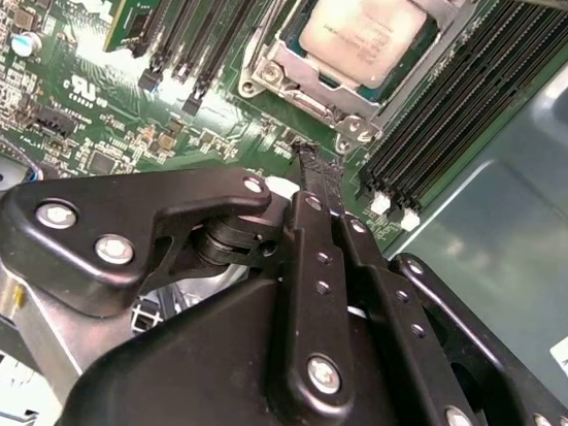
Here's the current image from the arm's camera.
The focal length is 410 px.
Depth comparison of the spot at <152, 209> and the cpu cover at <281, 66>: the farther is the cpu cover at <281, 66>.
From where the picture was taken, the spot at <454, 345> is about 10.5 centimeters away.
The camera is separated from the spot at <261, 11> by 16.9 centimeters.
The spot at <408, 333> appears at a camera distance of 8.3 centimeters.
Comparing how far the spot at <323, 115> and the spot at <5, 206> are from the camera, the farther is the spot at <323, 115>.
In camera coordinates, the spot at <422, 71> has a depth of 18.6 centimeters.
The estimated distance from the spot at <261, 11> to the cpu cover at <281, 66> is 2.4 centimeters.
